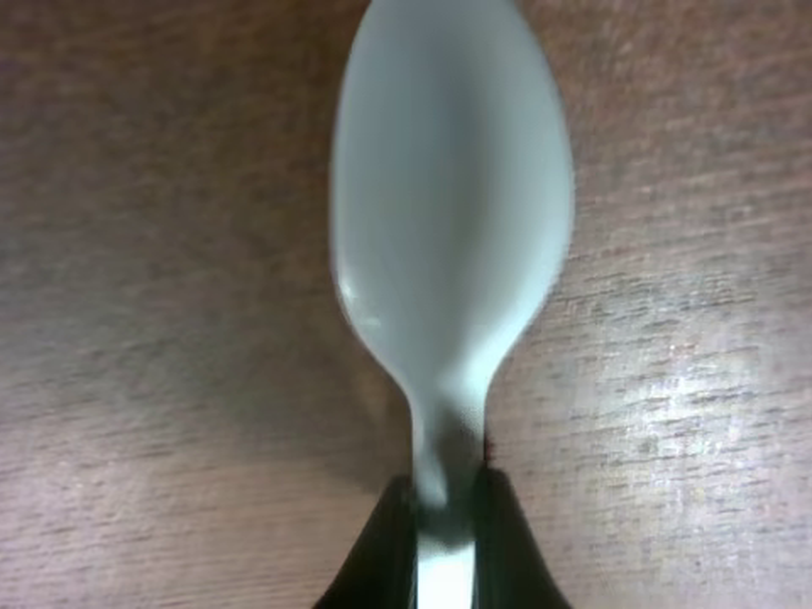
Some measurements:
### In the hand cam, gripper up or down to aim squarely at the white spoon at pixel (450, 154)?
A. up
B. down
A. up

